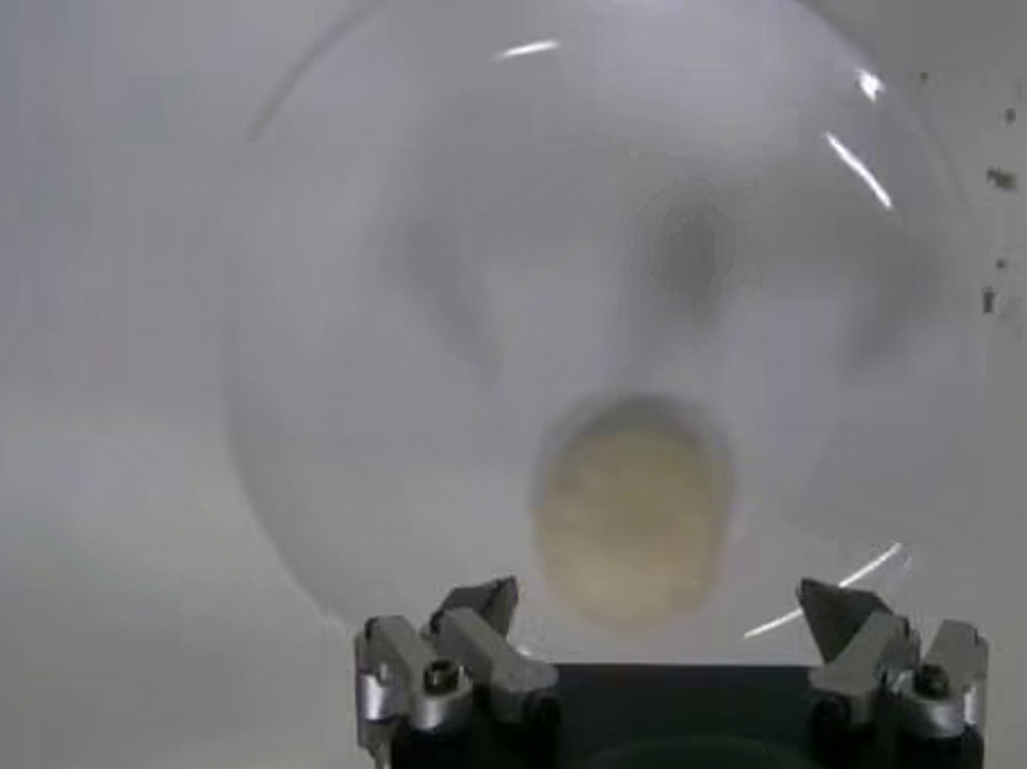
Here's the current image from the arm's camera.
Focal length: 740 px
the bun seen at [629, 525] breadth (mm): 82
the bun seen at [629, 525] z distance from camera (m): 0.325
